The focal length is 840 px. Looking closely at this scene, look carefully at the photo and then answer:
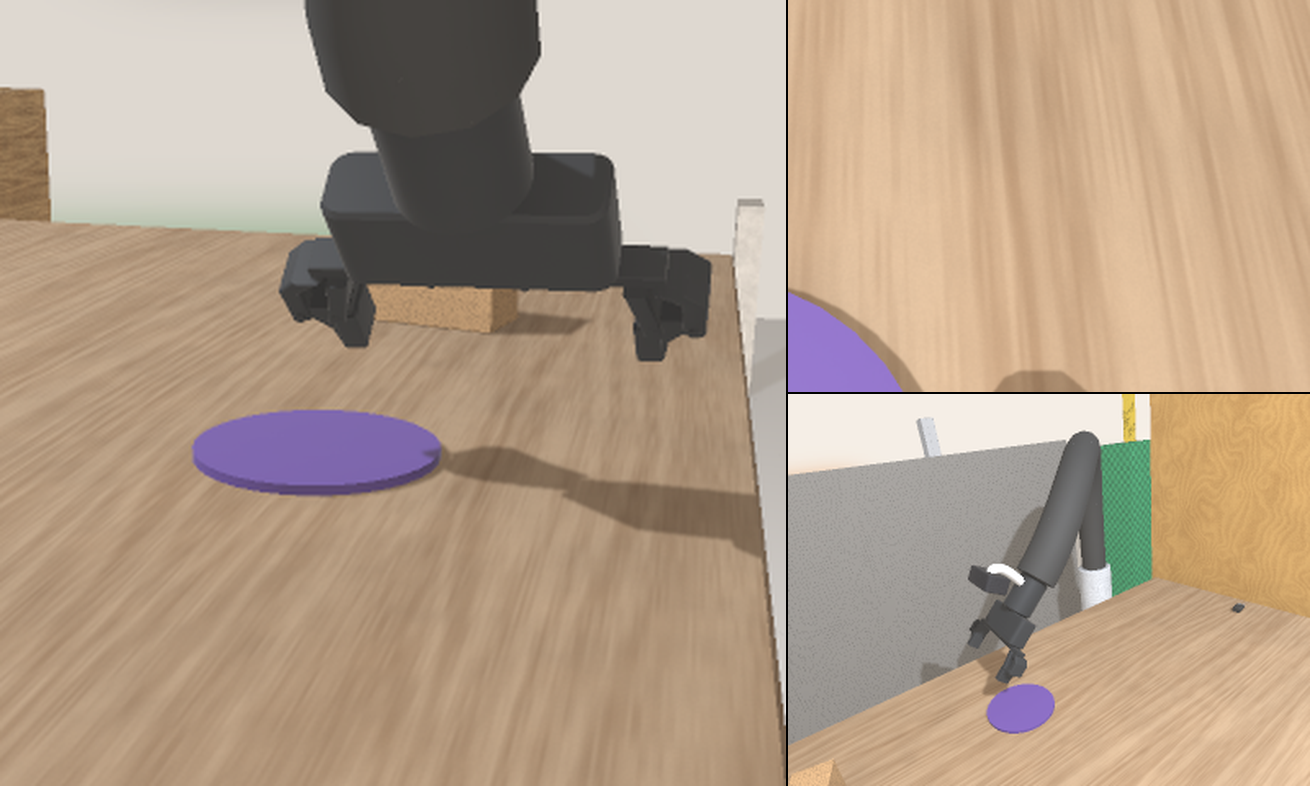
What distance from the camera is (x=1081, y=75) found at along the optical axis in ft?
0.660

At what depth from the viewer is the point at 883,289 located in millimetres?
176

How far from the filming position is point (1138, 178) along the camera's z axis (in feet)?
0.631

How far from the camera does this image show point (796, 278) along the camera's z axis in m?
0.175

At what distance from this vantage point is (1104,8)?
209mm

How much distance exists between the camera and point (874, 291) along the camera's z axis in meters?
0.176
